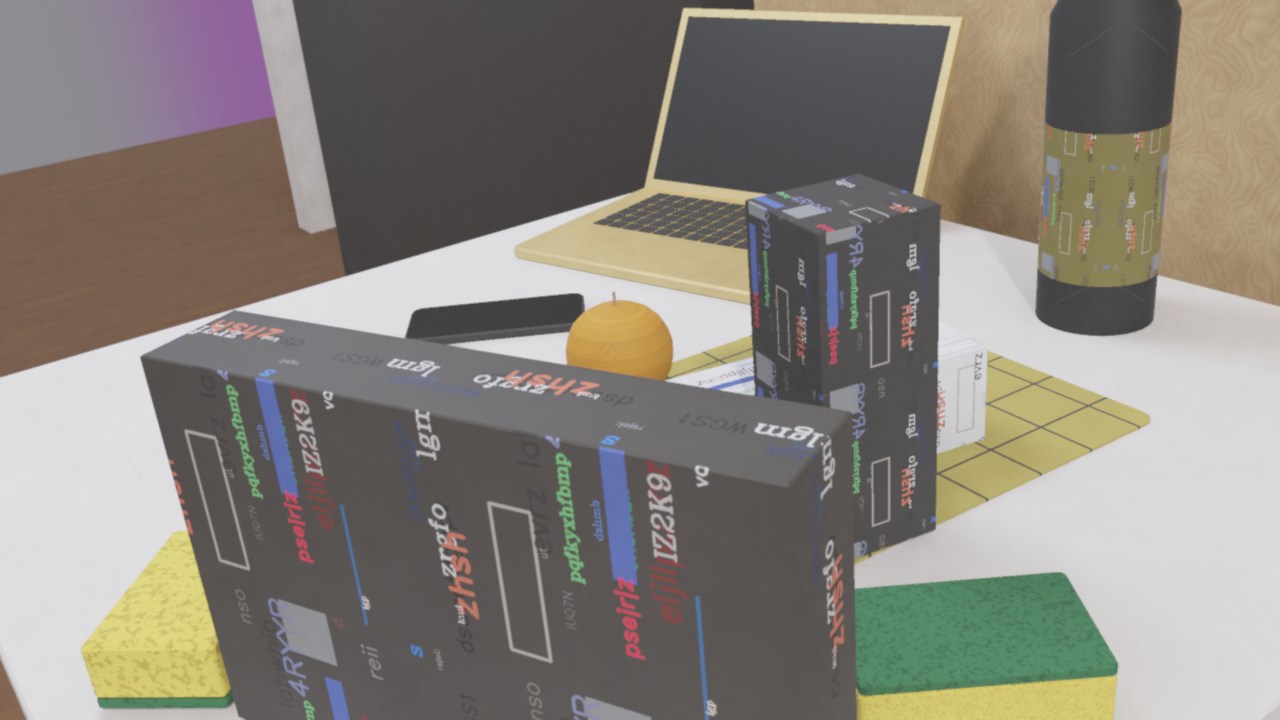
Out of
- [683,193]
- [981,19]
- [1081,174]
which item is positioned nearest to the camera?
[1081,174]

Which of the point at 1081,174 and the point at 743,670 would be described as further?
the point at 1081,174

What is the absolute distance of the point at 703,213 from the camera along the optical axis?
125.2cm

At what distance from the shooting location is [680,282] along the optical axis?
1.09 m

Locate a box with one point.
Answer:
[855, 334]

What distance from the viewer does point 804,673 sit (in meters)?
0.42

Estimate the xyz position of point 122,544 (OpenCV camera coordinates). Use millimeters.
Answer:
(-325, 116, 778)

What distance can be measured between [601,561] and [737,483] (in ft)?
0.23

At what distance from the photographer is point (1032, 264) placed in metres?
1.08

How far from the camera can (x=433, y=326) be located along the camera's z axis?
1047mm

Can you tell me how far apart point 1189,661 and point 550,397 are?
35.0cm

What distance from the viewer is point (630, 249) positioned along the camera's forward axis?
46.20 inches

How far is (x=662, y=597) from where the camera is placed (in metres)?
0.43

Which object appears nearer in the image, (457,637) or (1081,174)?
(457,637)

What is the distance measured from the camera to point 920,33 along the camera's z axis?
118.4 centimetres

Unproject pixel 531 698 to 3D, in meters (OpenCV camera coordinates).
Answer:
(-0.043, 0.134, 0.491)

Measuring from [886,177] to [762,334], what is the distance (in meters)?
0.56

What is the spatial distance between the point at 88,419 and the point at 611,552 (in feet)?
2.18
